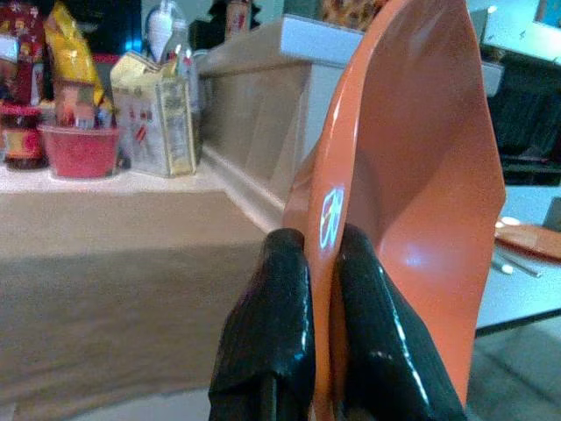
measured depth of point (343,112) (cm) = 8
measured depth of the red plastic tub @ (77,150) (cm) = 60
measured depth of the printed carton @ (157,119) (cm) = 65
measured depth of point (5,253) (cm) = 34
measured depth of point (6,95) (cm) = 64
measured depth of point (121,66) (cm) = 69
